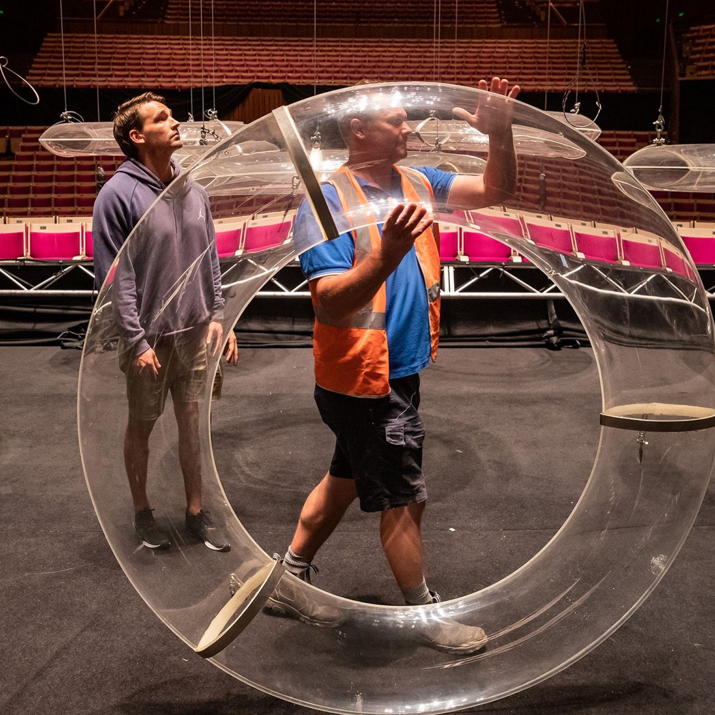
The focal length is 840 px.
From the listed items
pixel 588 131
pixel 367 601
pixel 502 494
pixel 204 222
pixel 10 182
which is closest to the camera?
pixel 204 222

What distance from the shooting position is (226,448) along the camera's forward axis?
419 centimetres

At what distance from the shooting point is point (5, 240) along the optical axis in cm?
715

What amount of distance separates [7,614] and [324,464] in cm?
167

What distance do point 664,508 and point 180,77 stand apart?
47.8ft

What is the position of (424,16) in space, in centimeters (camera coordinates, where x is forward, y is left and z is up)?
(1667, -134, 683)

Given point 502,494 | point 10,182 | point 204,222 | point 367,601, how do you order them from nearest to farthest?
1. point 204,222
2. point 367,601
3. point 502,494
4. point 10,182

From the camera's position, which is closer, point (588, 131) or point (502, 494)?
point (502, 494)

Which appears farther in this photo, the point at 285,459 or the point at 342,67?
the point at 342,67

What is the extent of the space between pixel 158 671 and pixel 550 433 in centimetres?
264

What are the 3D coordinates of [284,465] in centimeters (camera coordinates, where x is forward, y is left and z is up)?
(393, 34, -50)

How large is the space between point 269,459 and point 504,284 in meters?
3.74

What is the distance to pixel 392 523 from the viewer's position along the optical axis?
2.23 metres

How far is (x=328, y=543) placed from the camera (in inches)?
121

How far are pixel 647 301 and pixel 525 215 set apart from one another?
12.9 inches

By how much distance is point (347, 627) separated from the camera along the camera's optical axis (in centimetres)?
203

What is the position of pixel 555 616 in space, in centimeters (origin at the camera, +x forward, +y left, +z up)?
(198, -47, -61)

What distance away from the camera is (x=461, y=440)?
425 centimetres

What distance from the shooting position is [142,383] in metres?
1.71

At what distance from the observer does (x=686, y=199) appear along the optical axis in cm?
1063

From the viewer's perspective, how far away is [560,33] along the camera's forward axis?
1585 centimetres

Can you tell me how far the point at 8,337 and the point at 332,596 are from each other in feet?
18.0

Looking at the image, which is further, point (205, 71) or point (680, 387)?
point (205, 71)
